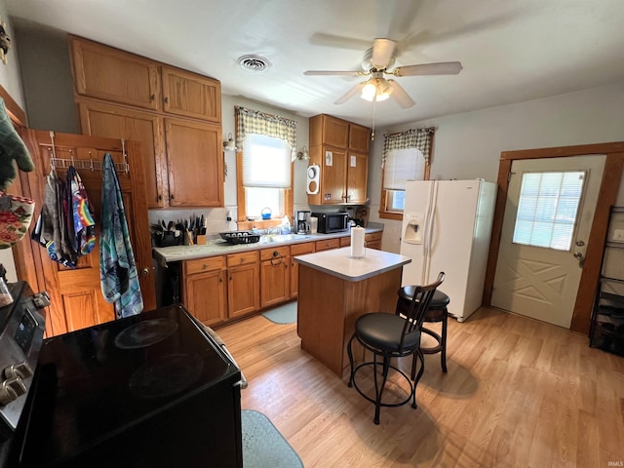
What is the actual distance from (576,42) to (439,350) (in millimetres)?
2396

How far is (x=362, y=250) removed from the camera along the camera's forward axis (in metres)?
2.27

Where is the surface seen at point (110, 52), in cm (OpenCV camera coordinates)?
(-156, -141, 200)

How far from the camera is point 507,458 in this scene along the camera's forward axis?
1.46m

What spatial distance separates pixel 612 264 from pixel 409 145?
2.61 metres

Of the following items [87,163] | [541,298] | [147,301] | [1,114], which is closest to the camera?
[1,114]

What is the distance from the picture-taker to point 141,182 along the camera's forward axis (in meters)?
1.97

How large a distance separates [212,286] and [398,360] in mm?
1898

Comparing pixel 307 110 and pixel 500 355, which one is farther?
pixel 307 110

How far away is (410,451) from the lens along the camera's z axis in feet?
4.91

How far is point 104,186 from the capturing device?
177 centimetres

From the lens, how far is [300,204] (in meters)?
3.92

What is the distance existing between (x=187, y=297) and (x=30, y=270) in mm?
1063

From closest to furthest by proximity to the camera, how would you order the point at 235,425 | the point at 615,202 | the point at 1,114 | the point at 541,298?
the point at 1,114 → the point at 235,425 → the point at 615,202 → the point at 541,298

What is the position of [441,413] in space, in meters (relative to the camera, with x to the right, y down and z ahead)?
(0.88, 1.22, 1.75)

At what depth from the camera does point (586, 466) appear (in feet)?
4.70

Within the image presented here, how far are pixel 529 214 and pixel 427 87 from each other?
1918 millimetres

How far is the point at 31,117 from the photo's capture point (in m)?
2.01

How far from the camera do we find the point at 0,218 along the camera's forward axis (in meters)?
0.68

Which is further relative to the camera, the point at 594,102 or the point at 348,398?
the point at 594,102

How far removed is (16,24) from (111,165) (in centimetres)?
117

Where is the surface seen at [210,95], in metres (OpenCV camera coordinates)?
(-1.00, -1.37, 2.54)

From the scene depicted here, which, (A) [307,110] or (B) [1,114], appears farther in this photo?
(A) [307,110]
